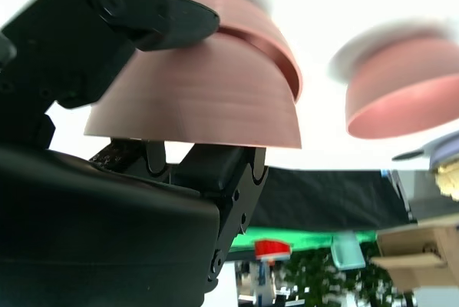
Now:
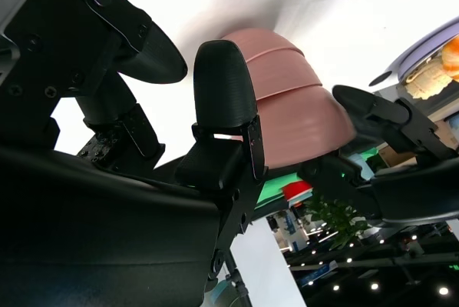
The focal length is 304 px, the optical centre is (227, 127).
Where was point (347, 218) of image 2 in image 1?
[321, 293]
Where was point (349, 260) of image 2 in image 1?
out of view
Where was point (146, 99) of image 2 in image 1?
hidden
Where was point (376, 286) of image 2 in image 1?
out of view
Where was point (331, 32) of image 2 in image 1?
hidden
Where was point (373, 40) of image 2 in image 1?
hidden
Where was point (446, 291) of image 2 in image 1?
out of view
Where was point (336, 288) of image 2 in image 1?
out of view
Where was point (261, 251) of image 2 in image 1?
[216, 297]
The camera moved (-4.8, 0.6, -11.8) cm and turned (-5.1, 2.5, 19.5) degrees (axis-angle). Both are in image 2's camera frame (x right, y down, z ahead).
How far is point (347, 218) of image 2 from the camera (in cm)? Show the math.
Match in image 1: (321, 293)
Lens distortion: small
With the camera's turn undone = (321, 293) rotated by (5.1, -2.5, -19.5) degrees = (346, 222)
Disparity in y = 222 - 218 = 4 px, too small to triangulate
Estimated depth ≈ 365.5 cm
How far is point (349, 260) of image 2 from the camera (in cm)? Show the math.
Match in image 1: out of view, so can't triangulate
Estimated depth ≈ 465.9 cm
